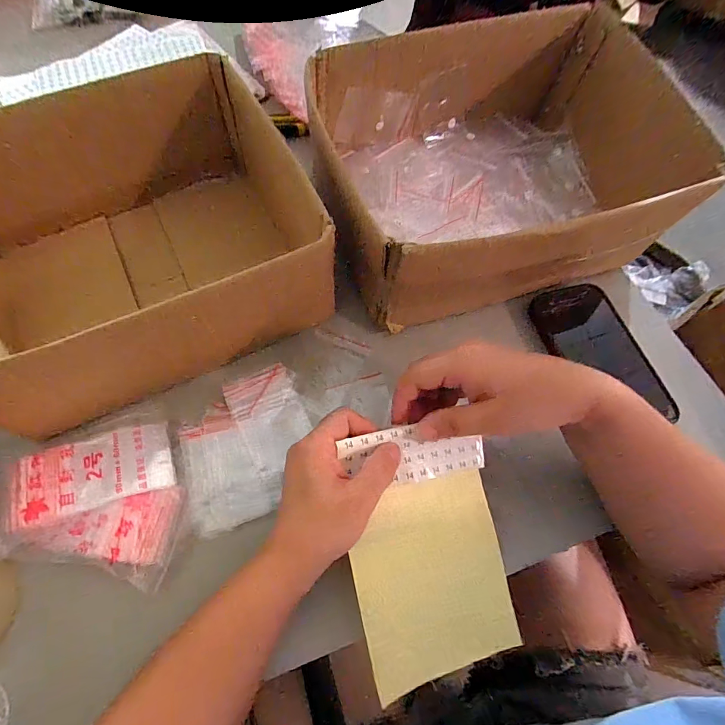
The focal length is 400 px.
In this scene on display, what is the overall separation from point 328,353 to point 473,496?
0.193 meters

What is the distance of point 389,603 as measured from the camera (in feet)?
0.935

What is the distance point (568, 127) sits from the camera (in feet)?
1.735

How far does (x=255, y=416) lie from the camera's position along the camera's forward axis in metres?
0.358

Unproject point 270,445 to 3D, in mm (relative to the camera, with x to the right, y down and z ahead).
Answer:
(-84, 77, 348)

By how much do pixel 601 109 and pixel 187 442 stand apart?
574 mm

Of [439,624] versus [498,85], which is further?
[498,85]

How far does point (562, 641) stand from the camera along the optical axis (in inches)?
16.92

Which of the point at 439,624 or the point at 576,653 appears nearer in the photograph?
the point at 439,624

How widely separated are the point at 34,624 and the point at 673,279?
1369 millimetres

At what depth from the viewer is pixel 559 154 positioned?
0.523m

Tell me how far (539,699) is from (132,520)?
0.460m

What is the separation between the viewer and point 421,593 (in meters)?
0.297

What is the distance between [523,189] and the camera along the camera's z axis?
1.615ft

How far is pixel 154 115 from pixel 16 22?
53.0cm

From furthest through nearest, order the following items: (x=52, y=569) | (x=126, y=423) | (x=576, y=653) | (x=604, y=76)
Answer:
(x=604, y=76)
(x=576, y=653)
(x=126, y=423)
(x=52, y=569)

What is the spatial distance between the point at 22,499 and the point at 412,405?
0.313 meters

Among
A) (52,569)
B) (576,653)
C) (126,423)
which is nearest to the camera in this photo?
(52,569)

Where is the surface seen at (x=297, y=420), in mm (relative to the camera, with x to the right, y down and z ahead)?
(-61, 56, 363)

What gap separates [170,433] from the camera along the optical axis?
34.1 cm

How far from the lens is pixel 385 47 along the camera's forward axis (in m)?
0.440

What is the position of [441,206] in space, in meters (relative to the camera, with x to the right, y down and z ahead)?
(0.085, -0.167, 0.456)
